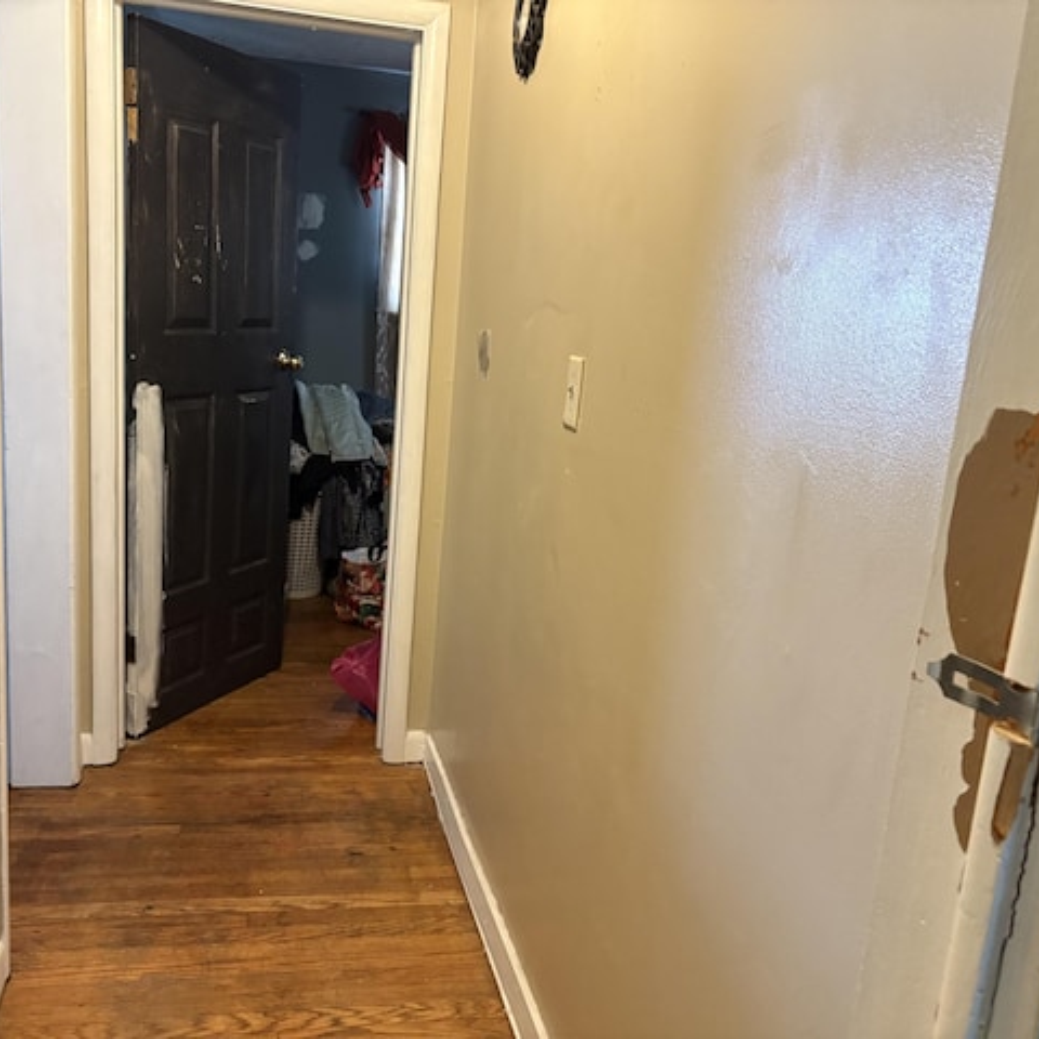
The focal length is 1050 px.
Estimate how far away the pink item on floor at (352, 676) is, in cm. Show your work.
Endpoints: (377, 634), (373, 718)
Physical size ≈ 24.4 cm
Size in pixels = √((377 − 373)² + (718 − 634)²) = 84 px
Depth = focal length × physical size ÷ size in pixels = 1050 × 24.4 ÷ 84 = 305.0 cm
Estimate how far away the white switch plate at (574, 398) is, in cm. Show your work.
Endpoints: (577, 355), (569, 430)
Physical size ≈ 11.6 cm
Size in pixels = √((577 − 569)² + (430 − 355)²) = 75 px
Depth = focal length × physical size ÷ size in pixels = 1050 × 11.6 ÷ 75 = 162.4 cm
